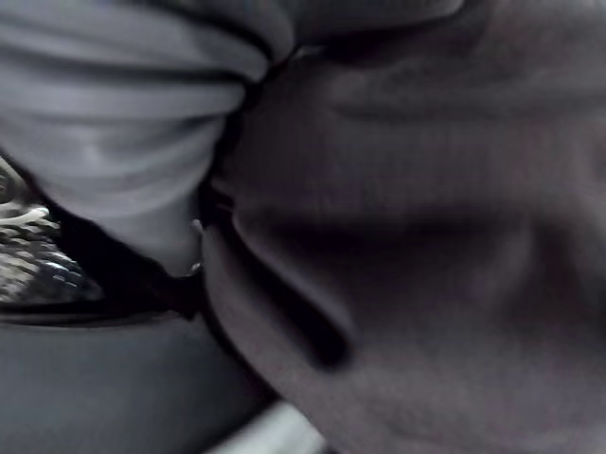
Which is further off, point 588,45 or point 53,101?
Answer: point 588,45
how far point 554,199 from point 476,138
Measure in centimeters.
Answer: 2.2
What is the distance between the camera and point 54,150? Measure in centimeters.
Answer: 4.6
Range to point 577,27? Measure in centimeters.
Answer: 8.8
Could you estimate how far point 476,138 is from the camera? Measure in centimeters.
Answer: 7.3
What's the depth of point 419,105 in this frame? Measure in centimeters.
Answer: 7.5
Can you tell how far point 554,199 is from the camera? Measure in centimeters.
Answer: 6.3
